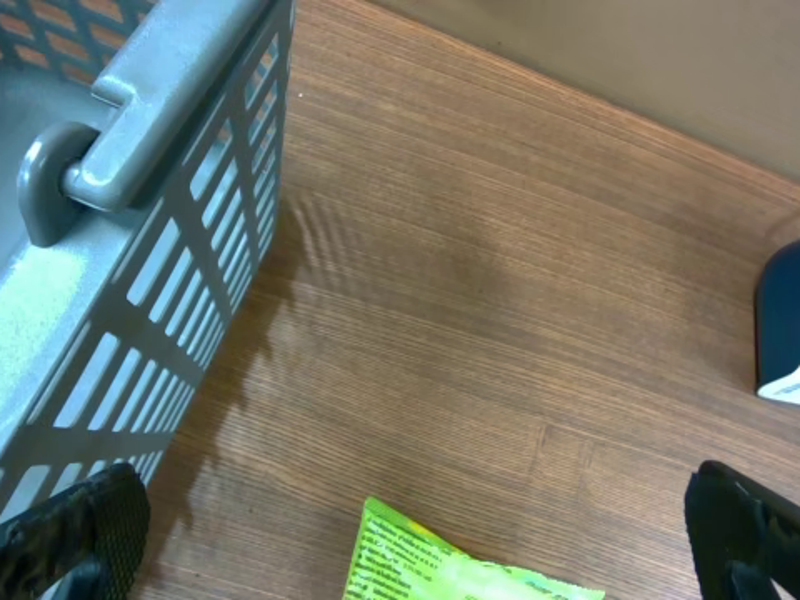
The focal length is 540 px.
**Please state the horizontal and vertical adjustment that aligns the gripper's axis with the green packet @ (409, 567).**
0.2 in to the left and 8.0 in down.

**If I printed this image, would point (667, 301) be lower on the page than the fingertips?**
No.

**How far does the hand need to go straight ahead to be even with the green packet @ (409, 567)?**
5.6 in.

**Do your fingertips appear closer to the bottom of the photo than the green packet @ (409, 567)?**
No.

